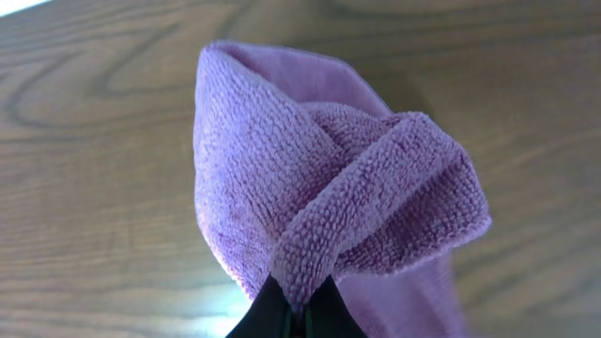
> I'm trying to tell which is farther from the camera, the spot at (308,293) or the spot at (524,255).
The more distant is the spot at (524,255).
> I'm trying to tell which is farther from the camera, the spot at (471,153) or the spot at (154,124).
The more distant is the spot at (154,124).
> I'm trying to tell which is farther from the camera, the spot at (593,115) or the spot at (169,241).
The more distant is the spot at (169,241).
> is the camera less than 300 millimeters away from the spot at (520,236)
Yes.
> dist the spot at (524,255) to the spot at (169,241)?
Straight line: 284 millimeters.
